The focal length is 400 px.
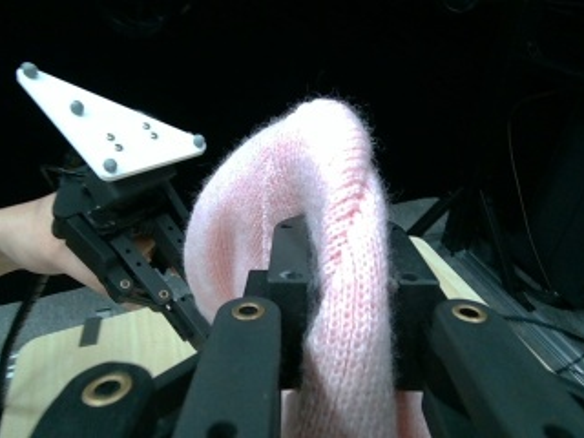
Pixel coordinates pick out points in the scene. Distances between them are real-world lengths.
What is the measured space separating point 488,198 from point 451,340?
5.172ft

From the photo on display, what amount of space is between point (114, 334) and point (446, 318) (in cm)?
53.7

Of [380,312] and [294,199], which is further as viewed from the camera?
[294,199]

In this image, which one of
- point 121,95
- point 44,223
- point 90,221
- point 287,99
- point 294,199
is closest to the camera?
point 294,199

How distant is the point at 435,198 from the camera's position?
1646 mm

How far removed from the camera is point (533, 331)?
4.438ft

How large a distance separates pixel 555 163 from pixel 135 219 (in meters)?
1.391

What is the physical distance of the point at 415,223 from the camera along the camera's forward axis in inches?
61.64

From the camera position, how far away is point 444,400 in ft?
0.214

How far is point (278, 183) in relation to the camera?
0.319 ft

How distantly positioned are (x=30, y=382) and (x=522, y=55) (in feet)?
4.543

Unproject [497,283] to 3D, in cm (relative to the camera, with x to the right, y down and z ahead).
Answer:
(79.7, 25.1, 152.6)

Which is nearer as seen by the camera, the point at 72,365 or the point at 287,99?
the point at 72,365

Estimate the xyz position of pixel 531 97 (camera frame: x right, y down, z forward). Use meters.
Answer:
(0.750, -0.380, 1.224)

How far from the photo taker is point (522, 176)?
1377 mm

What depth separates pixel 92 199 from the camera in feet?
0.759

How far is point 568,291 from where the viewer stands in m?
1.346

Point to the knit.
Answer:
(338, 265)
